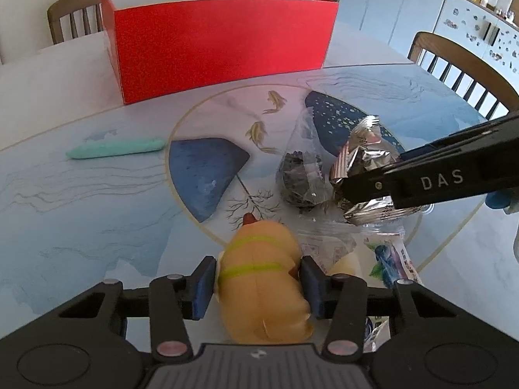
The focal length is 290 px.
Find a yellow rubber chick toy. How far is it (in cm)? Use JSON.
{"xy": [264, 284], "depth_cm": 12.1}
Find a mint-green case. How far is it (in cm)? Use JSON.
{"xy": [117, 148], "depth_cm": 23.5}
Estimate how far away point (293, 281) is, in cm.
12.6
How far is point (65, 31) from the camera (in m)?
0.737
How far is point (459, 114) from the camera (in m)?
0.393
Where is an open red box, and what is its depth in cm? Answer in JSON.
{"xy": [218, 35], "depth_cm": 27.3}
